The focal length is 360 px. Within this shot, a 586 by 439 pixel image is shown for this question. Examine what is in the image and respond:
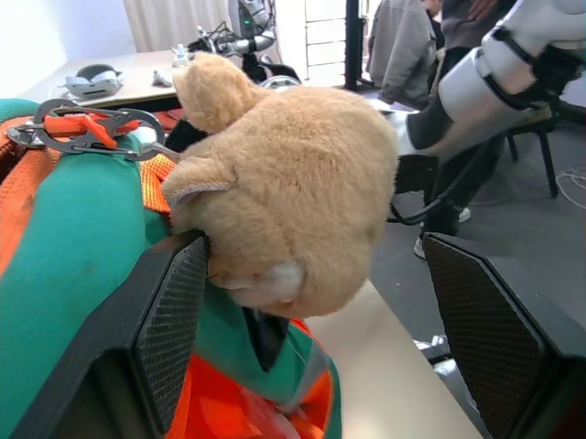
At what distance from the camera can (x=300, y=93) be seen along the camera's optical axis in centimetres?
12.8

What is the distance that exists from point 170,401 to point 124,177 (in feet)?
0.249

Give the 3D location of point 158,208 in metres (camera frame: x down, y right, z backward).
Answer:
(-0.005, -0.050, -0.135)

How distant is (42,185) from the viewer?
10.8cm

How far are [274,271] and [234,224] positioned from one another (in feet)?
0.065

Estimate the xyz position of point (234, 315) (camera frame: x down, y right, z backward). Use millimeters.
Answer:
(37, -23, -142)

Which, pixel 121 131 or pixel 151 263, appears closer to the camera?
pixel 151 263

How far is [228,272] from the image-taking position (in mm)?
116

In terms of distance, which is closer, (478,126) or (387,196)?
(387,196)

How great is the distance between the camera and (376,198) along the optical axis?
12.6 centimetres

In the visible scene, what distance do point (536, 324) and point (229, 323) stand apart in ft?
0.337

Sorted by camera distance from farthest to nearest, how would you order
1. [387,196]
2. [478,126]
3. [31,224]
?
[478,126]
[387,196]
[31,224]

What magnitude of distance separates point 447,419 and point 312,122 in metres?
0.281

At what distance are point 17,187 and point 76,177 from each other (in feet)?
0.064

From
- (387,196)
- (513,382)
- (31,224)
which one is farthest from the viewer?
(387,196)

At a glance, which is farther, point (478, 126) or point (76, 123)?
point (478, 126)

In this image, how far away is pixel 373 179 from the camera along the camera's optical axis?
4.88 inches

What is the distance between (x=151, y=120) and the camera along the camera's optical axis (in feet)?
0.459

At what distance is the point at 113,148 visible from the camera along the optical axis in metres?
0.124

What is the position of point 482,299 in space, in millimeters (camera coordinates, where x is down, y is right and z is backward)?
(17, 40, -75)

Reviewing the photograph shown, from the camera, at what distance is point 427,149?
0.353 m

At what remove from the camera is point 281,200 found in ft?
0.358

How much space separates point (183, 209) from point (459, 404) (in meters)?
0.296
